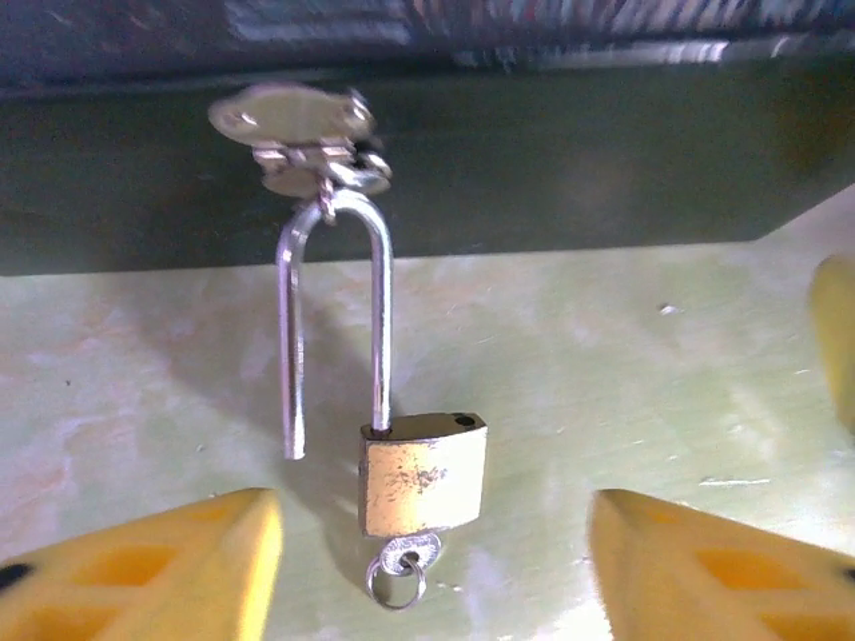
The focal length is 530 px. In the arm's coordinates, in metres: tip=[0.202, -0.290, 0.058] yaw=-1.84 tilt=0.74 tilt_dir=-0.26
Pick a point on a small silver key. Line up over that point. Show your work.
Small silver key: at (401, 568)
Where the gripper would land: (434, 475)
Offset right in the image ≈ -0.009 m
Offset up in the image ≈ -0.025 m
Image right, in the arm's axes = (cos(yaw), sin(yaw)) = (cos(-1.84), sin(-1.84)) = (-0.266, -0.964)
Image up, in the arm's axes = (-sin(yaw), cos(yaw)) = (0.964, -0.266)
Move = offset right × image right + offset up × image up = -0.009 × (-0.266, -0.964) + (-0.025) × (0.964, -0.266) = (-0.022, 0.015) m
New position = tip + move = (0.202, -0.290) + (-0.022, 0.015) = (0.180, -0.275) m
Distance to move = √((-0.022)² + 0.015²) = 0.027 m
Already lined up (within 0.02 m)? 0.027 ≥ 0.02, so no
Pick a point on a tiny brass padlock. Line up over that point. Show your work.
Tiny brass padlock: at (421, 474)
Where the gripper would land: (434, 475)
Offset right in the image ≈ -0.003 m
Offset up in the image ≈ -0.001 m
Image right, in the arm's axes = (cos(yaw), sin(yaw)) = (cos(-1.84), sin(-1.84)) = (-0.266, -0.964)
Image up, in the arm's axes = (-sin(yaw), cos(yaw)) = (0.964, -0.266)
Move = offset right × image right + offset up × image up = -0.003 × (-0.266, -0.964) + (-0.001) × (0.964, -0.266) = (0.000, 0.003) m
New position = tip + move = (0.202, -0.290) + (0.000, 0.003) = (0.202, -0.287) m
Distance to move = √(0.000² + 0.003²) = 0.003 m
Already lined up (within 0.02 m)? 0.003 < 0.02, so yes
